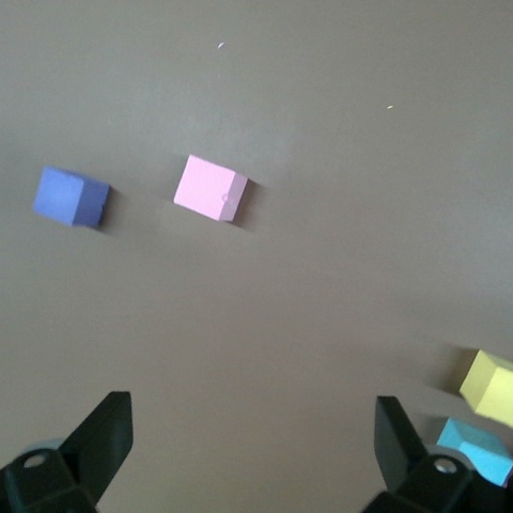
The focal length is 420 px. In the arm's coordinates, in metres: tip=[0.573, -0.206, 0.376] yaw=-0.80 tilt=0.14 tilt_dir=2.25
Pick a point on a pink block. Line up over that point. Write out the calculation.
Pink block: at (208, 189)
Spot straight below the gripper: (313, 286)
Error right in the image ≈ -0.115 m
Error up in the image ≈ 0.123 m
Image right, in the arm's axes = (cos(yaw), sin(yaw)) = (cos(-0.80), sin(-0.80)) = (0.697, -0.717)
Image up, in the arm's axes = (-sin(yaw), cos(yaw)) = (0.717, 0.697)
Move = error right × image right + error up × image up = -0.115 × (0.697, -0.717) + 0.123 × (0.717, 0.697) = (0.008, 0.168) m
Goal = tip + move = (0.573, -0.206) + (0.008, 0.168) = (0.581, -0.038) m
Length of the move = √(0.008² + 0.168²) = 0.168 m
Already lined up (within 0.02 m)? 0.168 ≥ 0.02, so no
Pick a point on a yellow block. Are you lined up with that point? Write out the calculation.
Yellow block: at (501, 389)
Spot straight below the gripper: (313, 286)
Error right in the image ≈ 0.213 m
Error up in the image ≈ -0.108 m
Image right, in the arm's axes = (cos(yaw), sin(yaw)) = (cos(-0.80), sin(-0.80)) = (0.697, -0.717)
Image up, in the arm's axes = (-sin(yaw), cos(yaw)) = (0.717, 0.697)
Move = error right × image right + error up × image up = 0.213 × (0.697, -0.717) + (-0.108) × (0.717, 0.697) = (0.071, -0.228) m
Goal = tip + move = (0.573, -0.206) + (0.071, -0.228) = (0.644, -0.434) m
Length of the move = √(0.071² + (-0.228)²) = 0.239 m
Lined up (within 0.02 m)? 0.239 ≥ 0.02, so no
